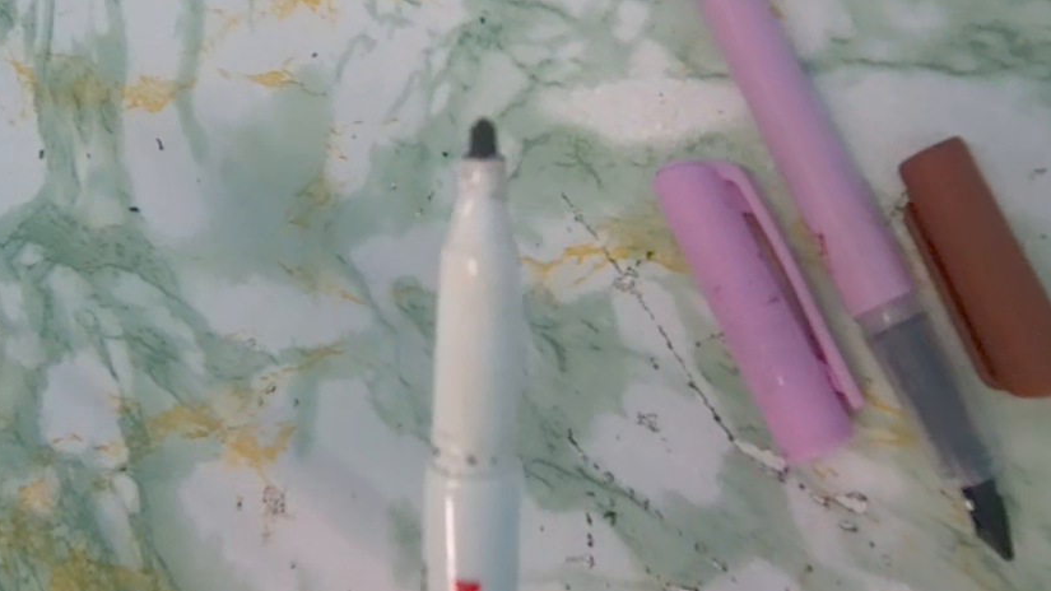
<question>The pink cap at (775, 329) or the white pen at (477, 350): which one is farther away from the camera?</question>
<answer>The pink cap sits farther back.</answer>
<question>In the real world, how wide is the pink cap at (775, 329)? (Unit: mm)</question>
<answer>The pink cap at (775, 329): about 17 mm.</answer>
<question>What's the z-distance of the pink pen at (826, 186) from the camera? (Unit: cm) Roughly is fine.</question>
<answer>Depth: 16 cm.</answer>
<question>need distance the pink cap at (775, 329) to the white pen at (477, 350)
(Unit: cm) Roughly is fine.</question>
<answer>It's about 9 cm.</answer>
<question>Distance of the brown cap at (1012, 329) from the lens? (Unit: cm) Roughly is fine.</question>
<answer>14 cm from the camera.</answer>
